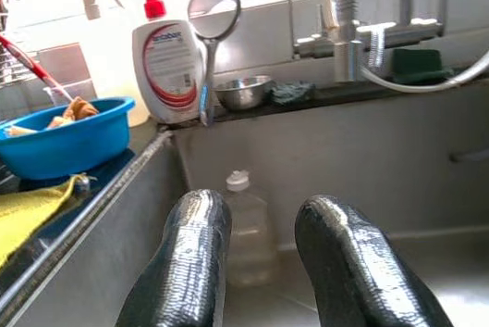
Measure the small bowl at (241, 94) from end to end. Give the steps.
True size: about 7.4 cm
Endpoints: (218, 98), (271, 89)
Size in pixels = sqrt((271 - 218)^2 + (98 - 89)^2) = 54 px
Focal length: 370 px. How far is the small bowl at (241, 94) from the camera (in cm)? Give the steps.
Distance from the camera = focal length * true size / size in pixels = 370 * 7.4 / 54 = 50.7 cm
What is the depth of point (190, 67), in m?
0.49
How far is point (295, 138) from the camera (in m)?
0.52
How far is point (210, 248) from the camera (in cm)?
7.0
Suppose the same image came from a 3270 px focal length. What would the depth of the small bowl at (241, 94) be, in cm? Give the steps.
Distance from the camera = focal length * true size / size in pixels = 3270 * 7.4 / 54 = 448.1 cm
